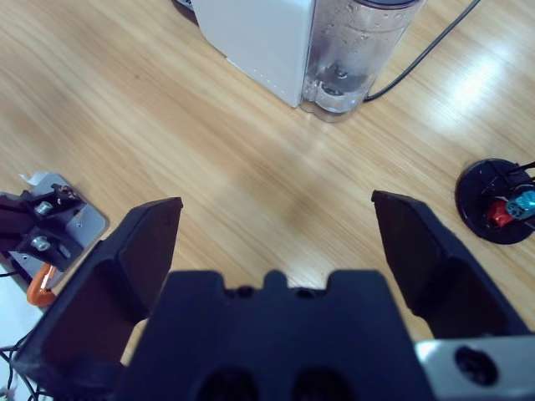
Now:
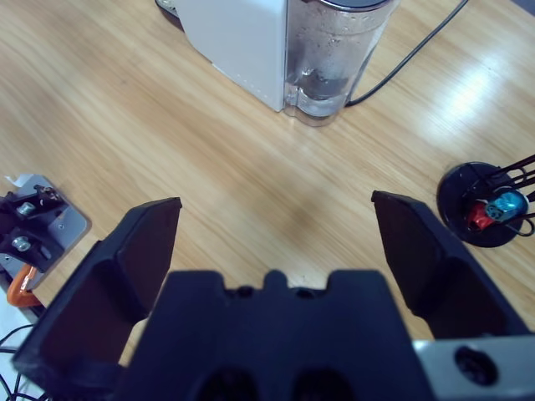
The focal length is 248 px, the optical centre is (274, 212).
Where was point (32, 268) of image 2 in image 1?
[51, 267]
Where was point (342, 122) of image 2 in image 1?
[359, 117]
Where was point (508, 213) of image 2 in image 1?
[529, 211]
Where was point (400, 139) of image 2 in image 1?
[418, 135]
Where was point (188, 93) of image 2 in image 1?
[203, 89]
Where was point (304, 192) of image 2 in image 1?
[322, 189]
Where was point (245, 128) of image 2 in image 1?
[261, 124]
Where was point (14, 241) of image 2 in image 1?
[33, 240]
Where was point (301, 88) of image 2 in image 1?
[320, 84]
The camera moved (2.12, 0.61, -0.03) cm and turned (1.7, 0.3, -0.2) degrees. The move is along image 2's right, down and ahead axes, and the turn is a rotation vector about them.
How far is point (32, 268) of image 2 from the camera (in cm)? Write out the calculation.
In image 1: (51, 267)
Lens distortion: too large to triangulate
Depth: about 29.1 cm
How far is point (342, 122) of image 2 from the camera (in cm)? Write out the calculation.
In image 1: (359, 117)
Lens distortion: small
Corrected for the turn = (359, 117) rotated by (-1.7, -0.3, 0.2) degrees = (357, 126)
Shift in x = 357 - 342 = 15 px
Pixels from centre = 357 - 274 = 83 px
Depth = (focal length * move right - pixels from centre * move ahead) / shift = (248 * 2.12 - 83 * (-0.03)) / 15 = (525.76 - (-2.49)) / 15 = 528.25 / 15 = 35.2 cm
